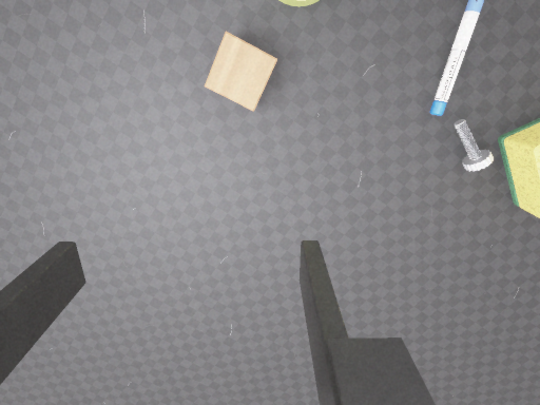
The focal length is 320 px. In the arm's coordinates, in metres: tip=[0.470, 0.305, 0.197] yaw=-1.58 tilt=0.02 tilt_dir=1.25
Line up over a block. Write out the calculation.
Block: pixel (239, 72)
Where the gripper would land: (233, 162)
Error right in the image ≈ 0.010 m
Error up in the image ≈ 0.065 m
Image right, in the arm's axes = (cos(yaw), sin(yaw)) = (cos(-1.58), sin(-1.58)) = (-0.009, -1.000)
Image up, in the arm's axes = (-sin(yaw), cos(yaw)) = (1.000, -0.009)
Move = error right · image right + error up · image up = 0.010 · (-0.009, -1.000) + 0.065 · (1.000, -0.009) = (0.065, -0.011) m
Goal = tip + move = (0.470, 0.305) + (0.065, -0.011) = (0.535, 0.294) m
Distance to move = √(0.065² + (-0.011)²) = 0.066 m
Already lined up (within 0.02 m)? 0.066 ≥ 0.02, so no
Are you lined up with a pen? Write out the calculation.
Pen: pixel (456, 56)
Where the gripper would land: (233, 162)
Error right in the image ≈ 0.152 m
Error up in the image ≈ 0.075 m
Image right, in the arm's axes = (cos(yaw), sin(yaw)) = (cos(-1.58), sin(-1.58)) = (-0.009, -1.000)
Image up, in the arm's axes = (-sin(yaw), cos(yaw)) = (1.000, -0.009)
Move = error right · image right + error up · image up = 0.152 · (-0.009, -1.000) + 0.075 · (1.000, -0.009) = (0.074, -0.153) m
Goal = tip + move = (0.470, 0.305) + (0.074, -0.153) = (0.544, 0.152) m
Distance to move = √(0.074² + (-0.153)²) = 0.170 m
Lined up (within 0.02 m)? 0.170 ≥ 0.02, so no
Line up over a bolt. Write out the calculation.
Bolt: pixel (471, 150)
Where the gripper would land: (233, 162)
Error right in the image ≈ 0.176 m
Error up in the image ≈ 0.013 m
Image right, in the arm's axes = (cos(yaw), sin(yaw)) = (cos(-1.58), sin(-1.58)) = (-0.009, -1.000)
Image up, in the arm's axes = (-sin(yaw), cos(yaw)) = (1.000, -0.009)
Move = error right · image right + error up · image up = 0.176 · (-0.009, -1.000) + 0.013 · (1.000, -0.009) = (0.011, -0.176) m
Goal = tip + move = (0.470, 0.305) + (0.011, -0.176) = (0.481, 0.129) m
Distance to move = √(0.011² + (-0.176)²) = 0.176 m
Already lined up (within 0.02 m)? 0.176 ≥ 0.02, so no
